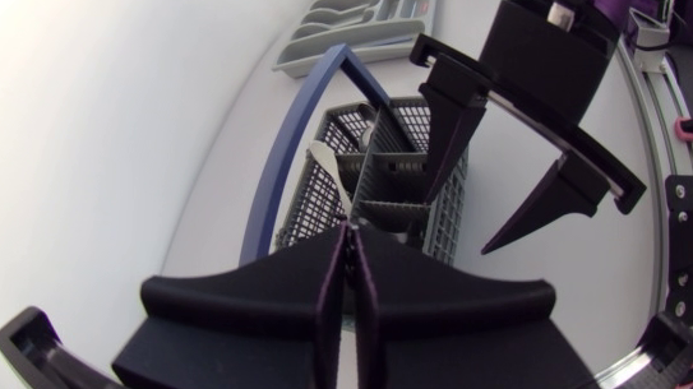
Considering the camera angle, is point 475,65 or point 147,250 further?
point 147,250

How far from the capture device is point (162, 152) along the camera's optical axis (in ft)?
1.962

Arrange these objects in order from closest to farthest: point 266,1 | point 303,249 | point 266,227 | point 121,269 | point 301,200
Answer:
point 303,249 → point 266,227 → point 301,200 → point 121,269 → point 266,1

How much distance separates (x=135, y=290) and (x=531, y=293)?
2.559ft

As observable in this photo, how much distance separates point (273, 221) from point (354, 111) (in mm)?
185

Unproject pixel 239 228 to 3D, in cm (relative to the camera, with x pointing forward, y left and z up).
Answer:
(50.9, 19.8, -6.7)

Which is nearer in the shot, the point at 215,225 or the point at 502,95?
the point at 502,95

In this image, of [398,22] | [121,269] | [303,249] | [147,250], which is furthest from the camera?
[147,250]

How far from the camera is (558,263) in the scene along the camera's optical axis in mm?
241

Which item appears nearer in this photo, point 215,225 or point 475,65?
point 475,65

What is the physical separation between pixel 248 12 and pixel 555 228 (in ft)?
3.085

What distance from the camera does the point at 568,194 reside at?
0.362 ft

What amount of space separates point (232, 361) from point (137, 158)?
0.700 meters

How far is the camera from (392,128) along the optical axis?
306 mm

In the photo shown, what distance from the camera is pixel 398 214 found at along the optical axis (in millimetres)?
261

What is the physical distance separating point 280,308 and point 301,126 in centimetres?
16.1

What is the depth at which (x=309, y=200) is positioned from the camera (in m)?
0.313

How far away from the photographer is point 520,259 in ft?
0.875

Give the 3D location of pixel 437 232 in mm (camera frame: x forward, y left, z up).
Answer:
(234, -76, -33)

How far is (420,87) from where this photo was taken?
0.500 ft

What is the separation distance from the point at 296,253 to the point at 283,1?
1055mm

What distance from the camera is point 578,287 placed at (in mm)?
218

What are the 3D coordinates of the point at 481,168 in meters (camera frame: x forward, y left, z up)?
(0.329, -0.167, 0.029)
